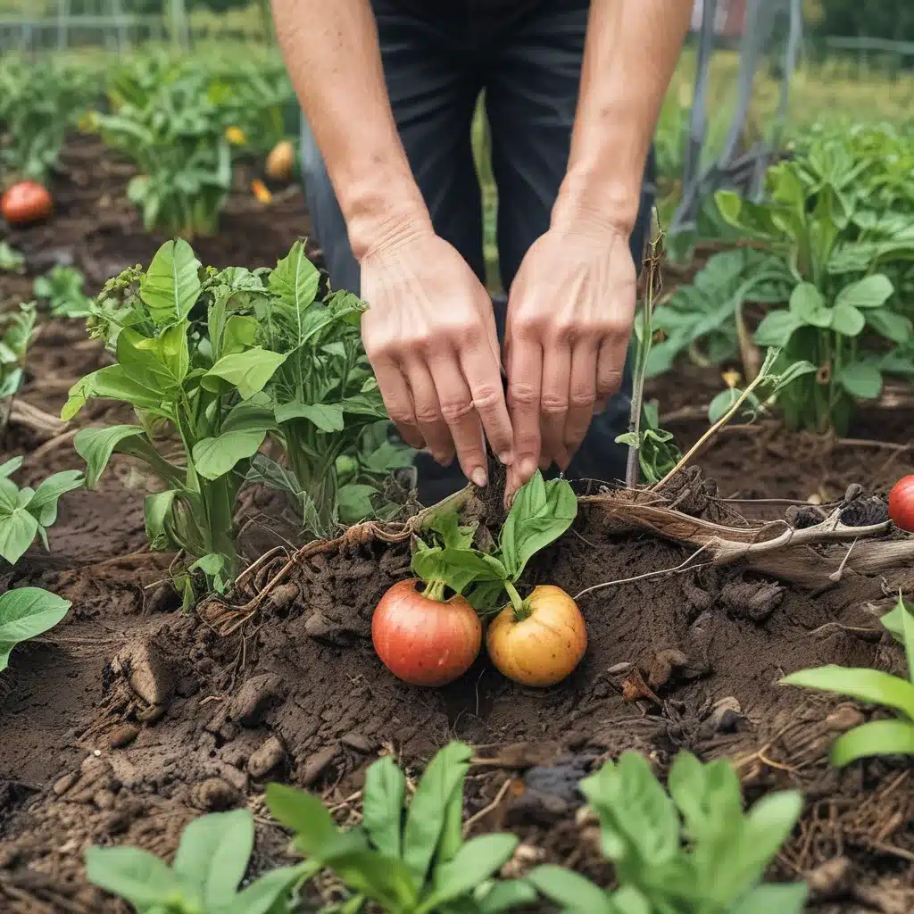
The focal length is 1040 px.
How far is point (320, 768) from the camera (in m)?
0.552
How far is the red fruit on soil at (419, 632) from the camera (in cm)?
58.2
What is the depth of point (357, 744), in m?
0.570
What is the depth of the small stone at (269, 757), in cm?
55.8
